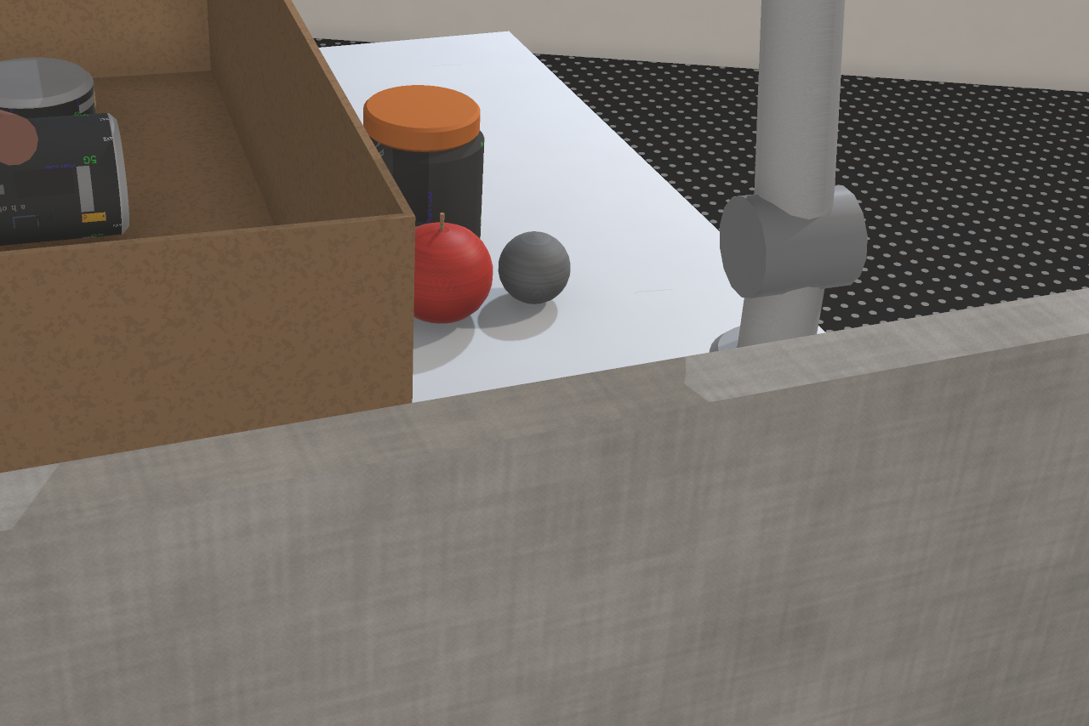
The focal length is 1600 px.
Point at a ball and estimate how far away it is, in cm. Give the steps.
Pixel: (534, 267)
Endpoints: (498, 267), (570, 267)
Apparent size = 570 − 498 = 72 px
Actual size ≈ 4.2 cm
Distance from the camera = focal length × actual size ÷ apparent size = 1600 × 4.2 ÷ 72 = 93.3 cm
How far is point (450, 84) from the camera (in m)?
1.236
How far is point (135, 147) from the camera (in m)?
1.099
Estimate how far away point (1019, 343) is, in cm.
40.2
